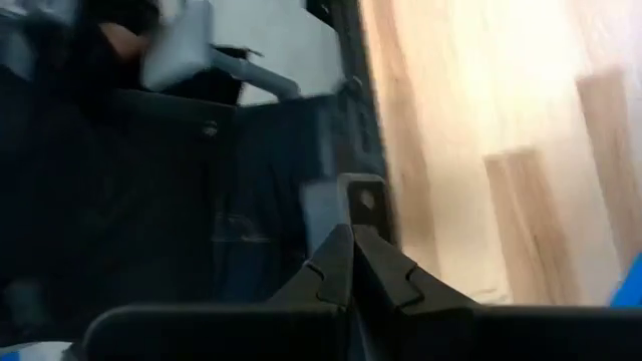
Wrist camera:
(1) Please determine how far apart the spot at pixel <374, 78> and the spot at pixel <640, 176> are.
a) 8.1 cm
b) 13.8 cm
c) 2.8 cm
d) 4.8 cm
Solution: b
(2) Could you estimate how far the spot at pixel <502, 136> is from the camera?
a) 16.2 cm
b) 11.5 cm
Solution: a
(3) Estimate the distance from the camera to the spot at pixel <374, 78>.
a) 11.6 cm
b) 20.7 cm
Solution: b
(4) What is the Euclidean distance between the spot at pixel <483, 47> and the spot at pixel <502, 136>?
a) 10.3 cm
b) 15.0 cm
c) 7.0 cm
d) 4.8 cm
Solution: d
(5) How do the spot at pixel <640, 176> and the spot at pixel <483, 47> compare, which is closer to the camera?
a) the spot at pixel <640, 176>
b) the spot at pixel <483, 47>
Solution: a
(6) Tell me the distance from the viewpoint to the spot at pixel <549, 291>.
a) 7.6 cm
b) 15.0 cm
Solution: b
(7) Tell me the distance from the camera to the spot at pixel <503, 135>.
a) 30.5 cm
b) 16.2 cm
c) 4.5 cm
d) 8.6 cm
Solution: b
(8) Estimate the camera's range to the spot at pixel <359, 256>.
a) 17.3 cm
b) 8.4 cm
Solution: b
